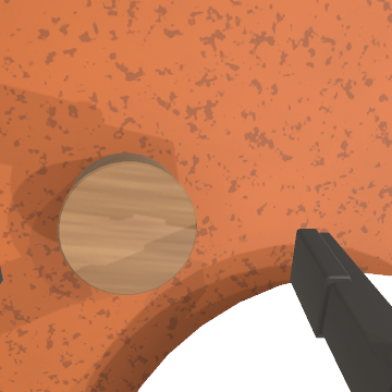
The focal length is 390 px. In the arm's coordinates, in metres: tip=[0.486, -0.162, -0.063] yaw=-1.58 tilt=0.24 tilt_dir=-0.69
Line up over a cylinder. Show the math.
Cylinder: pixel (126, 224)
Going straight down, the gripper lands at: (141, 236)
Offset right in the picture ≈ -0.006 m
Offset up in the picture ≈ 0.005 m
Picture right, in the arm's axes = (cos(yaw), sin(yaw)) = (cos(-1.58), sin(-1.58)) = (-0.009, -1.000)
Picture up, in the arm's axes = (-sin(yaw), cos(yaw)) = (1.000, -0.009)
Move = offset right × picture right + offset up × picture up = -0.006 × (-0.009, -1.000) + 0.005 × (1.000, -0.009) = (0.005, 0.006) m
Goal = tip + move = (0.486, -0.162) + (0.005, 0.006) = (0.491, -0.156) m
Length of the move = √(0.005² + 0.006²) = 0.008 m
Lined up before the move (within 0.02 m)? 0.008 < 0.02, so yes
